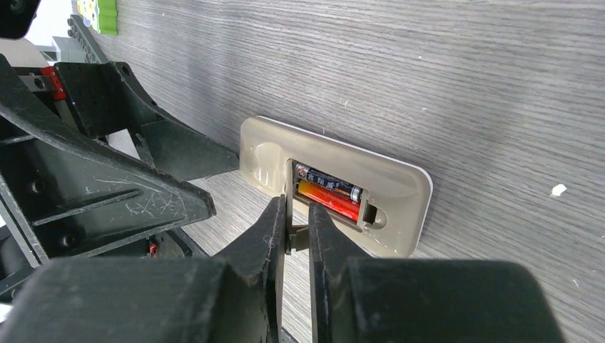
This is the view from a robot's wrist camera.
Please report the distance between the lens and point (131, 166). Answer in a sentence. Measured from the camera, point (131, 166) is 15.2 cm away.
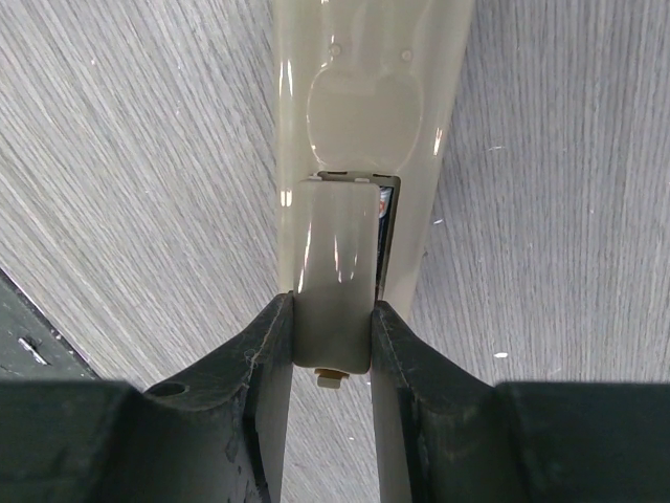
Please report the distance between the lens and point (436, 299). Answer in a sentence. Measured from the camera, point (436, 299) is 18.5 cm away.
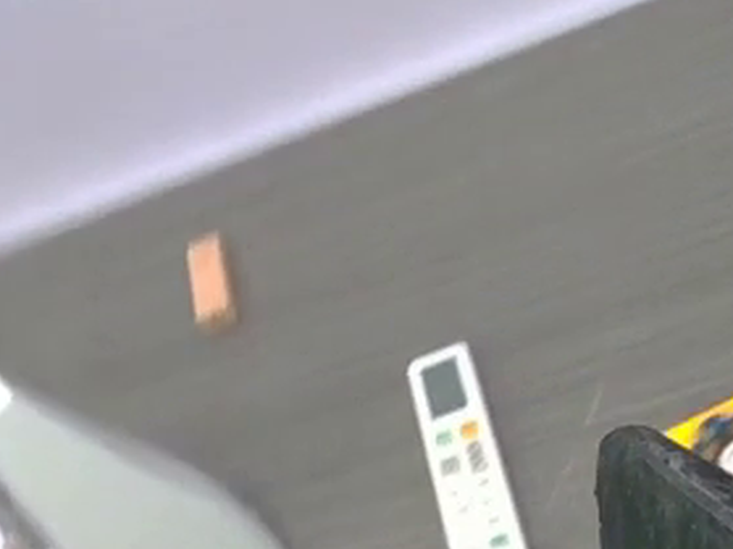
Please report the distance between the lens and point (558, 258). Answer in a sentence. Measured from the camera, point (558, 258) is 67.1 cm away.
